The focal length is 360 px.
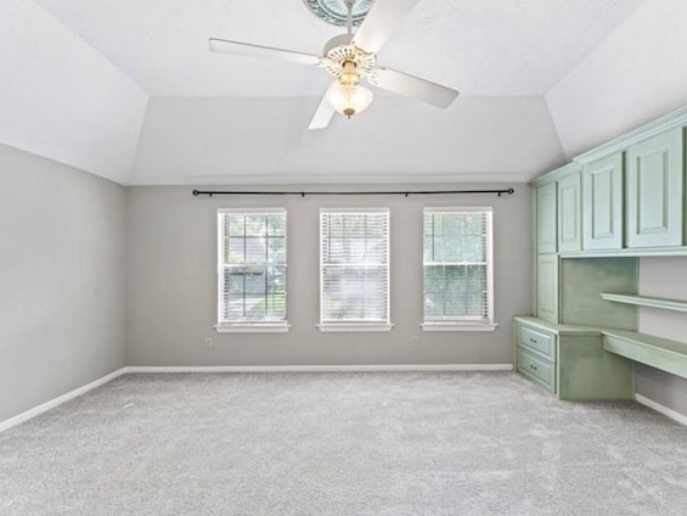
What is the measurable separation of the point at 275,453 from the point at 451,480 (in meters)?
1.20

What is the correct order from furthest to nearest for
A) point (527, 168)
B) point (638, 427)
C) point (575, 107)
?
1. point (527, 168)
2. point (575, 107)
3. point (638, 427)

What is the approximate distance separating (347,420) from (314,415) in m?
0.31

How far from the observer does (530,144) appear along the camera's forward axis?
391cm

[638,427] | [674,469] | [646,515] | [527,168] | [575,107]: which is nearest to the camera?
[646,515]

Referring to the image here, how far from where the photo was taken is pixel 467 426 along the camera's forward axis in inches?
113

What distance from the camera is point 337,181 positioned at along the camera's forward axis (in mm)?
4443

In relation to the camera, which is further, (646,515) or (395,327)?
(395,327)

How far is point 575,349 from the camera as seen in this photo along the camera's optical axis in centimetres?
336

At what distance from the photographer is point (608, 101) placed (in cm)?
298

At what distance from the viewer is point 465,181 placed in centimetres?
440

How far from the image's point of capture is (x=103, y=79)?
10.2 feet

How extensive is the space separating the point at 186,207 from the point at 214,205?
1.13 feet

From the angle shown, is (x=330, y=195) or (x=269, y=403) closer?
(x=269, y=403)

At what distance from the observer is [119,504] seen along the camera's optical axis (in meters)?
2.06

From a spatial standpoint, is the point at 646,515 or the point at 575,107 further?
the point at 575,107

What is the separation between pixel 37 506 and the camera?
6.75ft

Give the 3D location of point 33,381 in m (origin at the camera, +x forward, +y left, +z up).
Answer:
(3.25, 2.72, -1.09)

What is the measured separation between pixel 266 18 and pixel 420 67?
4.23 feet

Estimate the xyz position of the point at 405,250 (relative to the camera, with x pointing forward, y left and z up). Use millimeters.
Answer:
(4439, -779, 99)

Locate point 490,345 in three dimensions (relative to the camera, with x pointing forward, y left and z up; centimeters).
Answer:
(437, -183, -108)

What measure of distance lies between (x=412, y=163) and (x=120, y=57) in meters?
2.93

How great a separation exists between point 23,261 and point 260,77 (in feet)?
8.50
